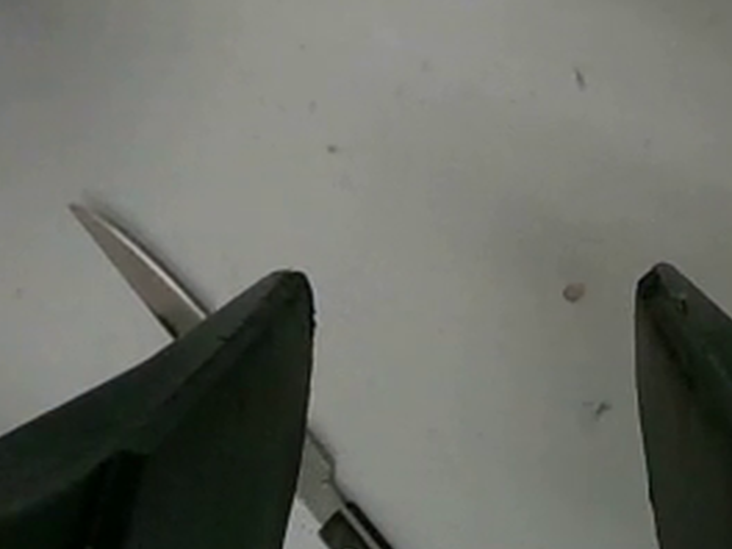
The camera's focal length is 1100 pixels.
Quick check: how far is the point at column 375, row 406 from the point at column 242, row 59 in cm?
=> roughly 9.2 cm
Quick check: how far is the point at column 117, row 29 from the point at column 384, row 76 in cm?
=> roughly 9.3 cm
Quick check: how far is the point at column 334, row 517 from the point at column 716, row 320 in cm?
=> roughly 19.7 cm
